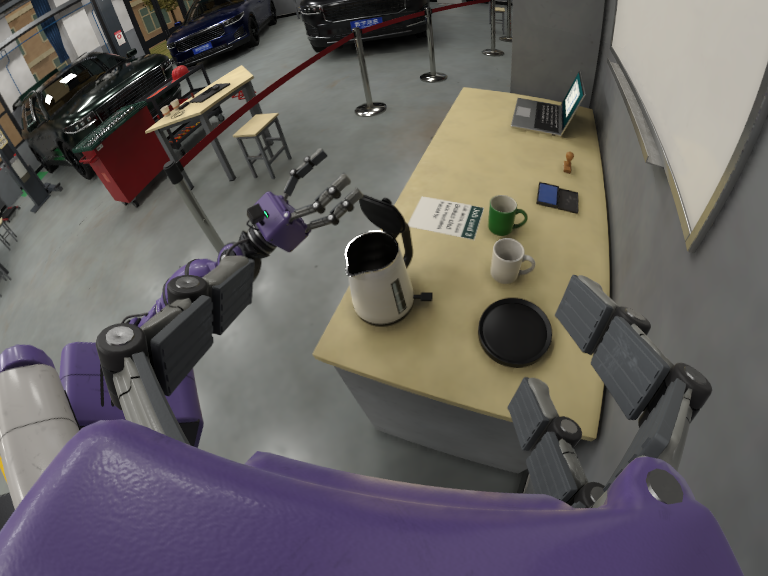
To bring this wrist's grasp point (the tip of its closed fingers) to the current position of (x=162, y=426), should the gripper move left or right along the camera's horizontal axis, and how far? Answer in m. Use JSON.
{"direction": "left", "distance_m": 0.052}

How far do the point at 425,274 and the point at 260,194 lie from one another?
2.079 meters

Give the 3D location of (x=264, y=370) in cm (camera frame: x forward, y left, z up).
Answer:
(169.0, 60.3, -41.7)

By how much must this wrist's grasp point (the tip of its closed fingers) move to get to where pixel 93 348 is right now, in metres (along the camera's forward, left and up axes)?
(0.172, 0.353, -0.060)

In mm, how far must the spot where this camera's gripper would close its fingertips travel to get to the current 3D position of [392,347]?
702

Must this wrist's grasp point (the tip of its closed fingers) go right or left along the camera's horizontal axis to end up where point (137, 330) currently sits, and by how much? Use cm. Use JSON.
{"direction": "left", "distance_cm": 7.4}

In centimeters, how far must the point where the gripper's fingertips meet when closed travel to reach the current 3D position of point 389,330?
72.4

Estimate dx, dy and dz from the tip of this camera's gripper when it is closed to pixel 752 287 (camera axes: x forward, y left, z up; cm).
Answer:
(10.3, -41.6, 1.2)

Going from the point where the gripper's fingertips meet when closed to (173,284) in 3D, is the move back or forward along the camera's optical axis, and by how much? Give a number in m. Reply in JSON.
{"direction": "back", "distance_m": 0.041}

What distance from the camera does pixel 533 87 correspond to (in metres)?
1.578

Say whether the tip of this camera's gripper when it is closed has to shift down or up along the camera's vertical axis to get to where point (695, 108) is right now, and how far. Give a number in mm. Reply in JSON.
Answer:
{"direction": "up", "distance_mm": 323}

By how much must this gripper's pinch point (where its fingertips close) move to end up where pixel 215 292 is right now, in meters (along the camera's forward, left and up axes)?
(-0.033, 0.065, 0.010)

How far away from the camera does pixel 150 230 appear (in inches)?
102.44

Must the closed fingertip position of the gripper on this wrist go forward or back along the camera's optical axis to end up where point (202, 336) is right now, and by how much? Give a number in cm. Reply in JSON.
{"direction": "back", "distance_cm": 4.2}

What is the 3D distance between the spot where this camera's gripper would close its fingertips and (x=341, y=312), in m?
0.779

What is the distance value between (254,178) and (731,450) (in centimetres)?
312.0

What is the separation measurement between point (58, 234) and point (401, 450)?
15.265 ft

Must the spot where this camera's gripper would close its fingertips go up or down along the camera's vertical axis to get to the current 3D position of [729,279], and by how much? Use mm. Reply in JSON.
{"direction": "up", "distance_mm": 23}

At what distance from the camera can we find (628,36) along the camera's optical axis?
2.485ft

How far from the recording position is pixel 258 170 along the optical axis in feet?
9.246
